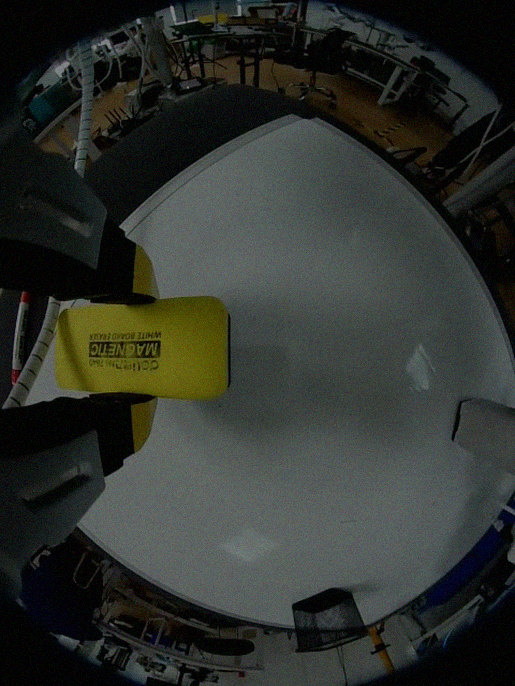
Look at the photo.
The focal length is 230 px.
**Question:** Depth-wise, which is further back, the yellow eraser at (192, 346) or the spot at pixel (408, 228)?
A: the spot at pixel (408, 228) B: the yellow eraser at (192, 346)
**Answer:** A

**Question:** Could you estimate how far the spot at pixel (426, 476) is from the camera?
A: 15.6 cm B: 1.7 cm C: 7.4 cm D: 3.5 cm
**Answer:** A

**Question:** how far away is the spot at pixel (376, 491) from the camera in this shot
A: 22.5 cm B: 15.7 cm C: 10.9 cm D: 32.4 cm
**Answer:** B

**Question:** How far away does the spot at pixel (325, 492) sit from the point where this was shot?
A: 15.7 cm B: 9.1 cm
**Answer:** A

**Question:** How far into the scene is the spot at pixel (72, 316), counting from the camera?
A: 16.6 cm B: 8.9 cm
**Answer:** B

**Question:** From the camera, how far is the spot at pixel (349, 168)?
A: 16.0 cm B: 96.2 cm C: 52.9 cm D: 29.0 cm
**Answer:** A

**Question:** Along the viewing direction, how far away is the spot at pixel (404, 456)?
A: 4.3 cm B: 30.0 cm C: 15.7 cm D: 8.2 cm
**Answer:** C

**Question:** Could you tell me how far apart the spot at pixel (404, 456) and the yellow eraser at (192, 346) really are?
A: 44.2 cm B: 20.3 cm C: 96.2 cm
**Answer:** B

